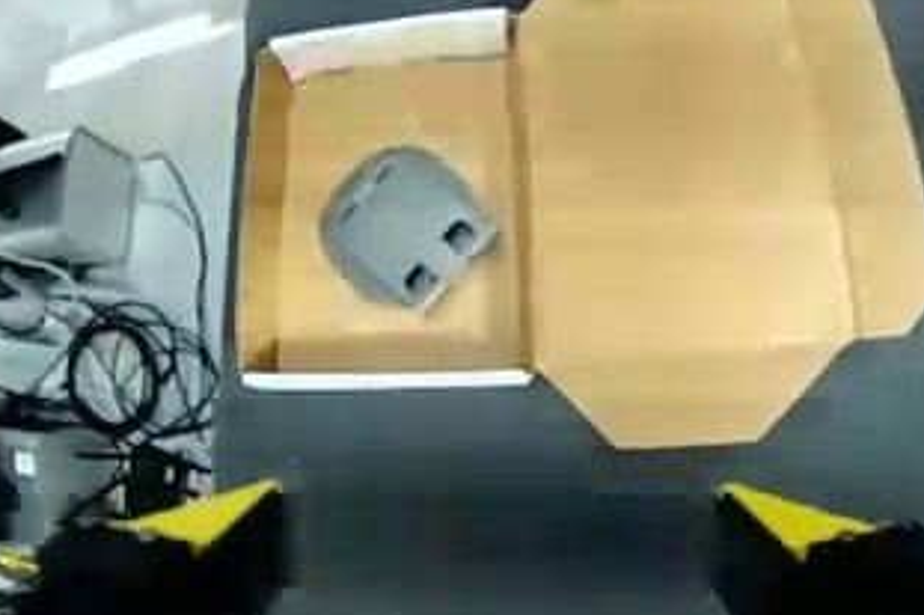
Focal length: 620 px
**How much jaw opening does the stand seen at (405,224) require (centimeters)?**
Just about 8.4 centimeters.

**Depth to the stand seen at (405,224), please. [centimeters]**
The camera is 32.3 centimeters from the stand seen at (405,224).

